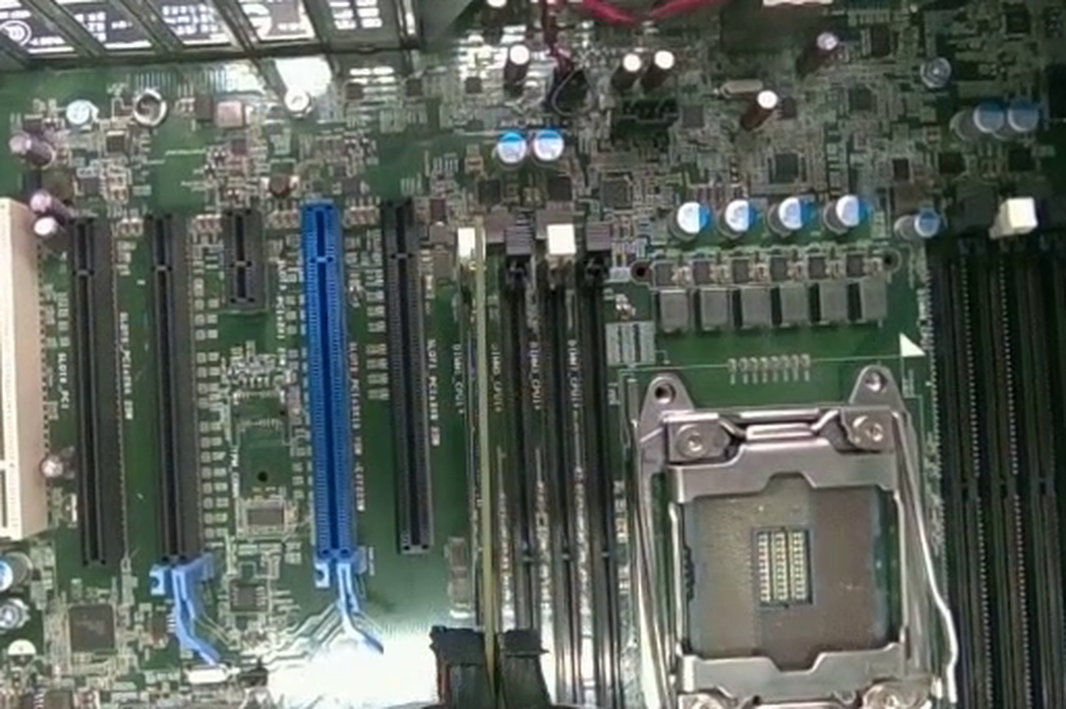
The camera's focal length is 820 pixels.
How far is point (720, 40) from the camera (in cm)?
21.8
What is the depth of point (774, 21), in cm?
20.0
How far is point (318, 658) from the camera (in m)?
0.214
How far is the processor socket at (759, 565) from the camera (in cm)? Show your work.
Real size ≈ 7.8 cm
Edge pixels: (633, 571), (931, 559)
Size in the image = √((931 - 633)² + (571 - 559)²) = 298 px
Distance from the camera = focal length · real size / size in the image = 820 · 7.8 / 298 = 21.5 cm
